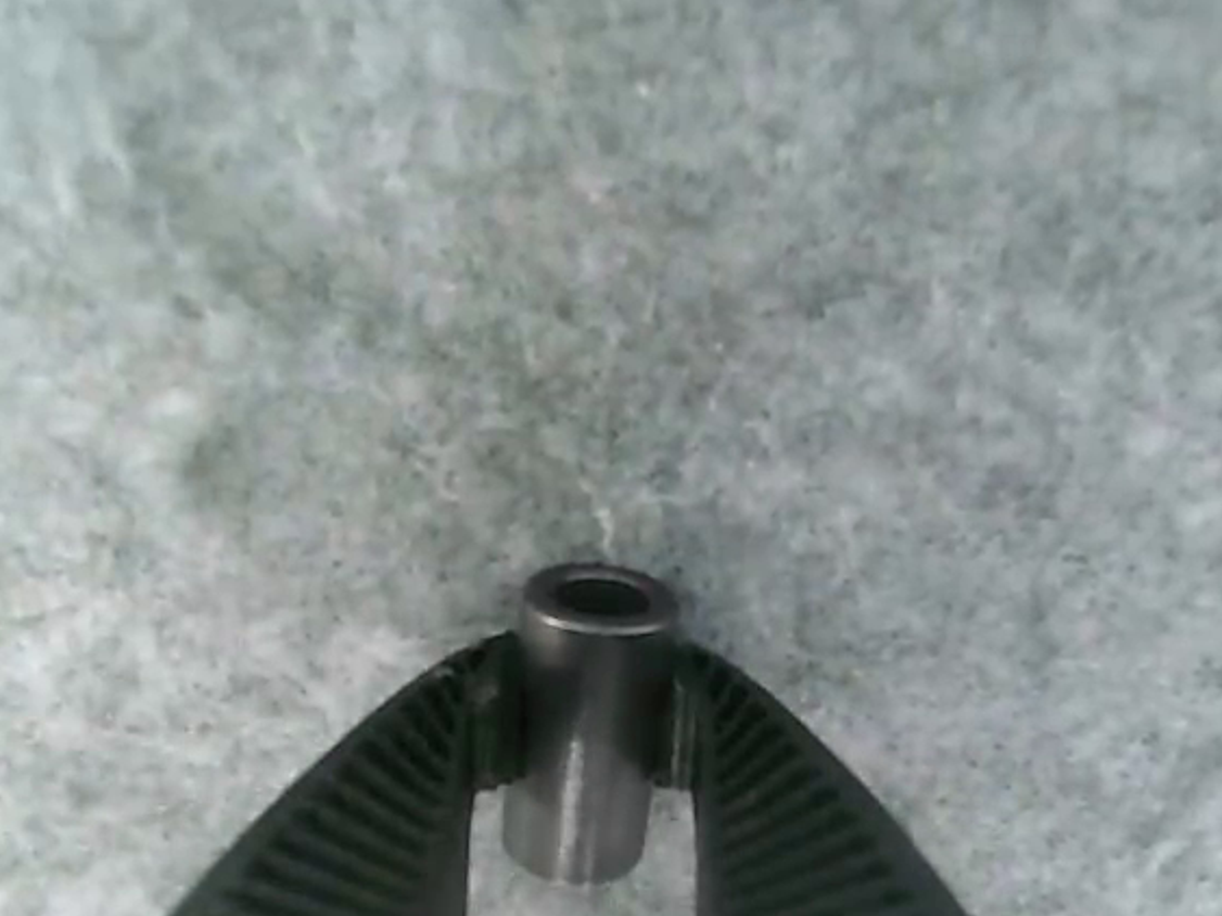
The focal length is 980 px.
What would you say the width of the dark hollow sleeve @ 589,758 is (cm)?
Best guess: 1.8 centimetres.
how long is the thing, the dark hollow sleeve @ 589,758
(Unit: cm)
3.9 centimetres or so.
